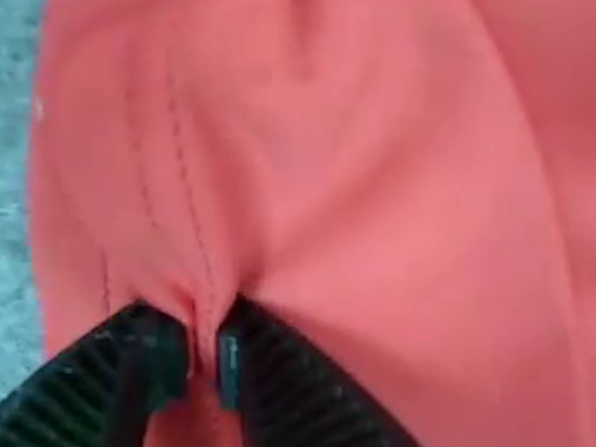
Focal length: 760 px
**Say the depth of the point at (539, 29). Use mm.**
About 94 mm

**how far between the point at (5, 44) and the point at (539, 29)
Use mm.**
About 65 mm

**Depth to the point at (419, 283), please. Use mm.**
About 114 mm

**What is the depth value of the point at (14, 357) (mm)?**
About 126 mm

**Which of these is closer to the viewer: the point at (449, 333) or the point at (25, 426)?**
The point at (25, 426)

